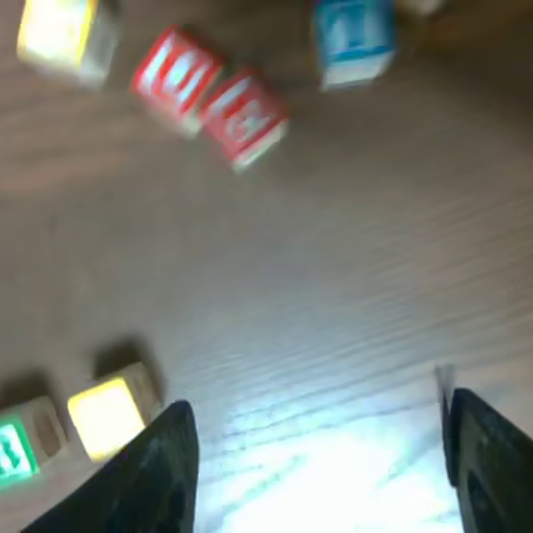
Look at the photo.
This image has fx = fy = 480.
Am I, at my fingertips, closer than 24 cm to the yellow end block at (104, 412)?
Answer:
yes
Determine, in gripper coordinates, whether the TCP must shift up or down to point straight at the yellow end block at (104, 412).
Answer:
down
